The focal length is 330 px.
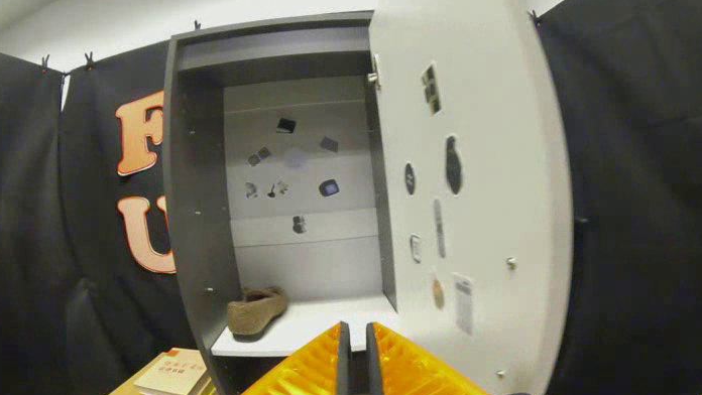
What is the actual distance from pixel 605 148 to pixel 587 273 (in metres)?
0.468

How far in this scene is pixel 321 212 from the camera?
2.431 ft

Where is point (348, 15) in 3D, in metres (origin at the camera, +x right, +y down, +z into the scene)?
(-0.004, -0.349, 0.475)

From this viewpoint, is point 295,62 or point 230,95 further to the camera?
point 230,95

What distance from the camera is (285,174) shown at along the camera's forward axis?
0.738m

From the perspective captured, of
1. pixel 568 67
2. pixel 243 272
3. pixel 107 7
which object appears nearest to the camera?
pixel 243 272

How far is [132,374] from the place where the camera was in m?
0.867

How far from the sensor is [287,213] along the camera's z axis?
2.403 ft

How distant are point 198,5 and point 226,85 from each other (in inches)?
32.46

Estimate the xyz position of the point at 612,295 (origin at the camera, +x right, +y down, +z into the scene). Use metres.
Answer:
(0.843, 0.373, 0.770)

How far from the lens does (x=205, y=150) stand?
1.930 ft

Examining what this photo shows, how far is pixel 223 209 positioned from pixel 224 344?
32.7 centimetres

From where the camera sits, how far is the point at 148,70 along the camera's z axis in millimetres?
929

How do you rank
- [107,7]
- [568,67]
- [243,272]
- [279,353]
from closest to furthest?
[279,353], [243,272], [568,67], [107,7]

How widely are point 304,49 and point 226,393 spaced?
2.242 ft

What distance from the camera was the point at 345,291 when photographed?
0.746m

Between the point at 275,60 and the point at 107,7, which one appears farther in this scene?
the point at 107,7

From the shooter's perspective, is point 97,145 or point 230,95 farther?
point 97,145

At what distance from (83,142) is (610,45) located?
185.3cm

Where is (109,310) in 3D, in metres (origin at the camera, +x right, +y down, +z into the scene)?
(-0.851, 0.468, 0.871)

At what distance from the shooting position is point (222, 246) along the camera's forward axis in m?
0.634

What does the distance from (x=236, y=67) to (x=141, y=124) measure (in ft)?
2.062

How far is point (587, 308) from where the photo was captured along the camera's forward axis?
0.843 meters
